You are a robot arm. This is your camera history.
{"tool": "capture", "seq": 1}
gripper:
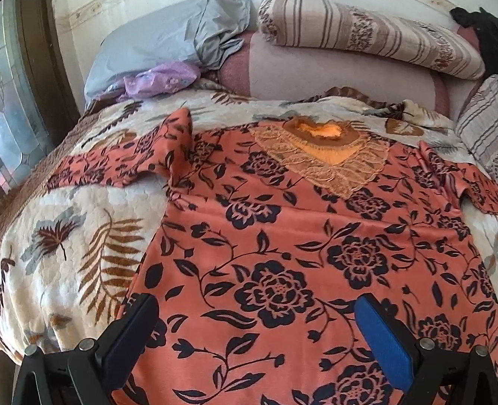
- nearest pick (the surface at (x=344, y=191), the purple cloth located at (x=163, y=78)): the surface at (x=344, y=191)
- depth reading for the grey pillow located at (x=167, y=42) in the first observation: 24.1 inches
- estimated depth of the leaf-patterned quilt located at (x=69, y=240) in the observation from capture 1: 10.3 inches
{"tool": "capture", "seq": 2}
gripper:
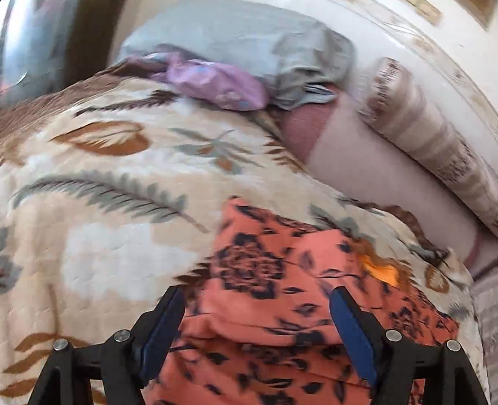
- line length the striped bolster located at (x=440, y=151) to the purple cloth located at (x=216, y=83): 19.7 inches
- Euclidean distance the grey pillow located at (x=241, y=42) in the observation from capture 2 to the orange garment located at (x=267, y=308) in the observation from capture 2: 23.2 inches
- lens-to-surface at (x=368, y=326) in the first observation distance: 3.2 inches
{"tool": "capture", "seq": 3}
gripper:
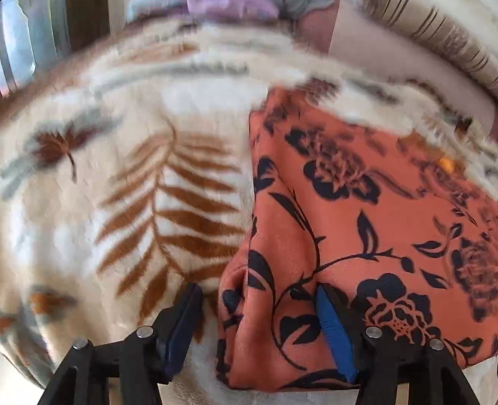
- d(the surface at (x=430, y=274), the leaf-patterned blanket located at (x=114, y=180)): 9.1 inches
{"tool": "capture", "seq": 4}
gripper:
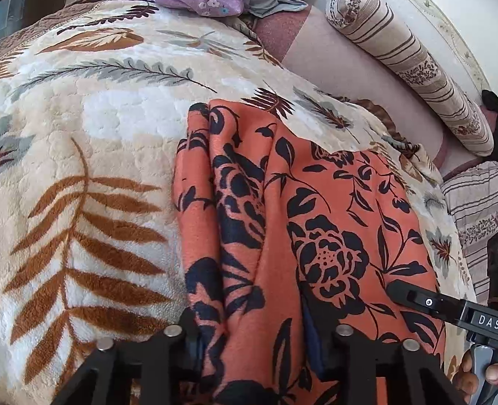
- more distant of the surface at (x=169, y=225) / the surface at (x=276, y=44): the surface at (x=276, y=44)
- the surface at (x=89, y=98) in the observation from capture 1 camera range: 26.3 inches
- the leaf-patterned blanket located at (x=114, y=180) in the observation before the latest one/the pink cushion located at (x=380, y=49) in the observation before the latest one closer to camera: the leaf-patterned blanket
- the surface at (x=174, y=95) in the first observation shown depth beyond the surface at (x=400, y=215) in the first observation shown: 13.4 inches
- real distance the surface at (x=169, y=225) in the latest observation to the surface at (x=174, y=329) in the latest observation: 2.8 inches
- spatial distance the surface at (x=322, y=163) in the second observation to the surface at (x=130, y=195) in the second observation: 16.4 inches
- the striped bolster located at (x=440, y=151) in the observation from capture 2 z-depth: 14.3 inches
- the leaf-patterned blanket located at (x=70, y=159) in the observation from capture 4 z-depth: 4.6 inches
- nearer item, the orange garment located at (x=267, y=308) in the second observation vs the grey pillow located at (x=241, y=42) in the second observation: the orange garment
